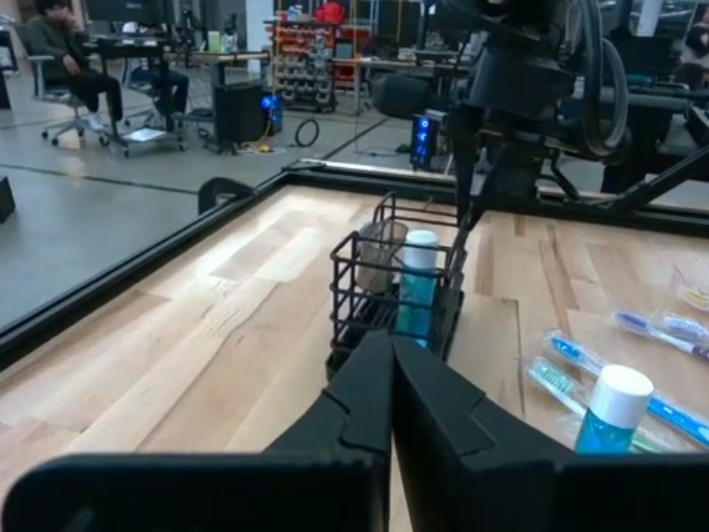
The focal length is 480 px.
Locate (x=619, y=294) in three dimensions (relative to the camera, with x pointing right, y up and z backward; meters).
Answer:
(0.307, -0.033, -0.556)

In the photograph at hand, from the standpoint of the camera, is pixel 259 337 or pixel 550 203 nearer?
pixel 259 337

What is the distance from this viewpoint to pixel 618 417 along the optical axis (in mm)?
225

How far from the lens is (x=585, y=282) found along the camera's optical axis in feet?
1.898

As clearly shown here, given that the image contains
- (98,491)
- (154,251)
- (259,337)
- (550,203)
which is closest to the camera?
(98,491)

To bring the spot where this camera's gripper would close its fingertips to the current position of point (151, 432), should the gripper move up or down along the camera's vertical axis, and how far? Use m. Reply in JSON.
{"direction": "down", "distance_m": 0.095}

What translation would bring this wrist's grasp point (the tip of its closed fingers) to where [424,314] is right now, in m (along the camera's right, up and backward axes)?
(0.045, -0.017, -0.257)

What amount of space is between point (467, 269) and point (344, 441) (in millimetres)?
552

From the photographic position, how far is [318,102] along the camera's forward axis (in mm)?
4533

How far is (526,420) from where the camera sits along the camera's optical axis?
357 millimetres

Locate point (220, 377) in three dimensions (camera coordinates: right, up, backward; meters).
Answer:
(-0.108, -0.090, -0.384)

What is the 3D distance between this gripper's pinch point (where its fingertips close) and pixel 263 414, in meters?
0.265

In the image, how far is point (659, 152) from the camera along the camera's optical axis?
1.217m

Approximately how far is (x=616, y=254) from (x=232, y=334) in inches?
20.94

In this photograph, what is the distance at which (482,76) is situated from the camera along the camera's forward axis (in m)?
0.348

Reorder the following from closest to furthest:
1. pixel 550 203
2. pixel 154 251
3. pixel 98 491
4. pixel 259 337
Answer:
pixel 98 491 → pixel 259 337 → pixel 154 251 → pixel 550 203

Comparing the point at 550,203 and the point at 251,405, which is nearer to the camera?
the point at 251,405

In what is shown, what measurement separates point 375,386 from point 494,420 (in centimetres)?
2.0

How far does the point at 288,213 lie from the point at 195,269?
0.222 m

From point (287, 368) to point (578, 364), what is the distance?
0.834ft

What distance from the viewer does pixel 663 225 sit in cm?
75.9

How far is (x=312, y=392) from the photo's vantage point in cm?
37.2

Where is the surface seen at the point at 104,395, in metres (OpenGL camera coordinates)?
(-0.190, -0.098, -0.355)

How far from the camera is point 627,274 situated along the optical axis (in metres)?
0.607

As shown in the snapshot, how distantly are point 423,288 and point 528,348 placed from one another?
149 mm

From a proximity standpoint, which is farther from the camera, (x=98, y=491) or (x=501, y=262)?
(x=501, y=262)

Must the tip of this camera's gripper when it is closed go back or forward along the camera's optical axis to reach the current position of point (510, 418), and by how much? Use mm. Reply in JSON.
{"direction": "back", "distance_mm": 42}
